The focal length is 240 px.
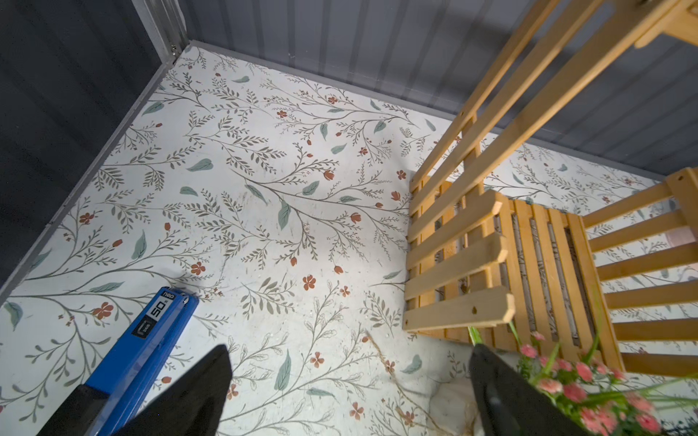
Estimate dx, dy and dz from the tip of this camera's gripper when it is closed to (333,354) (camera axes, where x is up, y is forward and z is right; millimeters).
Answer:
(-93, 178, -17)

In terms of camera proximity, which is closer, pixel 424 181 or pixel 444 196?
pixel 444 196

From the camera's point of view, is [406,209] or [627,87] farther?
[627,87]

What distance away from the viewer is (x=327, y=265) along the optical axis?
312 millimetres

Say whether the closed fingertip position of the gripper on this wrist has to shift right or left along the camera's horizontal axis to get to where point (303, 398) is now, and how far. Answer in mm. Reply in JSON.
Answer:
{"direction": "left", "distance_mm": 46}

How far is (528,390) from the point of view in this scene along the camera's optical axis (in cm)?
6.9

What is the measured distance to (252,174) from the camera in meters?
0.342

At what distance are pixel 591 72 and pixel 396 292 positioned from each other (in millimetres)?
256

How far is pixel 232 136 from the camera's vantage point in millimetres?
360

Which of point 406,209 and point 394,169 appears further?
point 394,169

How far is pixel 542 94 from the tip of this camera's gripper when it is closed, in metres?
0.186

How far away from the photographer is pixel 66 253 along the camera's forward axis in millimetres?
263

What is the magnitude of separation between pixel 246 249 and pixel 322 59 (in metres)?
0.352

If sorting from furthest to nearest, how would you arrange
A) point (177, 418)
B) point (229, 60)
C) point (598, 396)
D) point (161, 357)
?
point (229, 60) → point (161, 357) → point (598, 396) → point (177, 418)

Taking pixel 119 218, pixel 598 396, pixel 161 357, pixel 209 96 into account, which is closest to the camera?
pixel 598 396

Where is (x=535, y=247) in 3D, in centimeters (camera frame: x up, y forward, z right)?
(-4.4, 37.4, 28.6)

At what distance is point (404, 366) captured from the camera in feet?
0.925

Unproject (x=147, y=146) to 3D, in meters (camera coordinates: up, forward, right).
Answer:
(0.089, 0.328, -0.270)

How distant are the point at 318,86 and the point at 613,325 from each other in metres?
0.554

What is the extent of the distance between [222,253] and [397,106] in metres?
0.372

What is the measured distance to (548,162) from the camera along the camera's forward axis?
1.550 feet

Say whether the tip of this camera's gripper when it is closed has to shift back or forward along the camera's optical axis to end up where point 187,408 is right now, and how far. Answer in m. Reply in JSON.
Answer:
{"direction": "back", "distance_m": 0.024}

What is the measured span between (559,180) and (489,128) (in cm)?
36.7

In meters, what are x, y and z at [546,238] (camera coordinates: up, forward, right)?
(-0.031, 0.369, 0.298)

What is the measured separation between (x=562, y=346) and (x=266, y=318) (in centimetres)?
36.5

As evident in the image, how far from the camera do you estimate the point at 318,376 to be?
0.860 ft

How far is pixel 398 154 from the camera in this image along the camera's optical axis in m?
0.408
